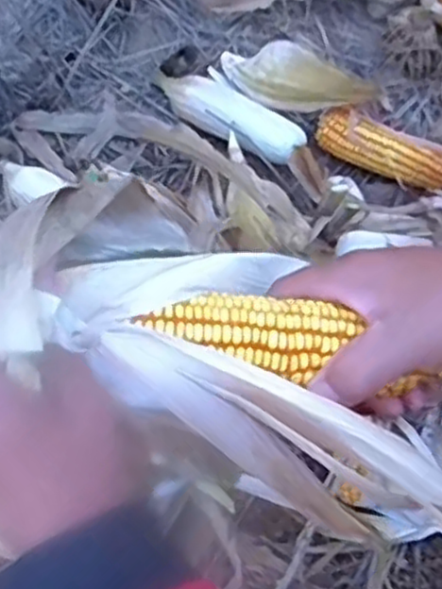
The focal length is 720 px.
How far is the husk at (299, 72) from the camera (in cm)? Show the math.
Edges: (220, 58), (378, 92)
Actual size: about 19.3 cm
Size in pixels = sqrt((378 - 220)^2 + (92 - 58)^2) = 162 px
Depth = focal length * actual size / size in pixels = 720 * 19.3 / 162 = 85.8 cm
